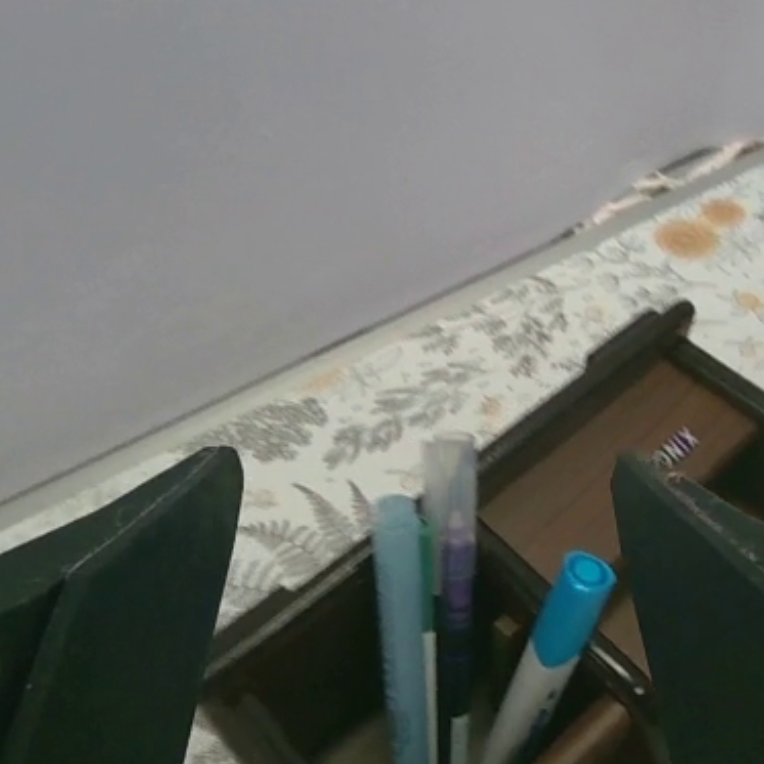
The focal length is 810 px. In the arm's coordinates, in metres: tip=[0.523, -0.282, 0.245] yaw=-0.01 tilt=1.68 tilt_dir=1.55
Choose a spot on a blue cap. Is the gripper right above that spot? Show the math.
Blue cap: at (574, 607)
Where the gripper would land: (442, 693)
Offset right in the picture ≈ 0.032 m
Offset up in the picture ≈ 0.001 m
Picture right, in the arm's axes = (cos(yaw), sin(yaw)) = (cos(-0.01), sin(-0.01)) = (1.000, -0.010)
Picture up, in the arm's axes = (-sin(yaw), cos(yaw)) = (0.010, 1.000)
Move = offset right * picture right + offset up * picture up = 0.032 * (1.000, -0.010) + 0.001 * (0.010, 1.000) = (0.032, 0.001) m
Target = tip + move = (0.523, -0.282) + (0.032, 0.001) = (0.555, -0.281) m
Length of the move = sqrt(0.032^2 + 0.001^2) = 0.032 m
Lined up (within 0.02 m)? 0.032 >= 0.02, so no
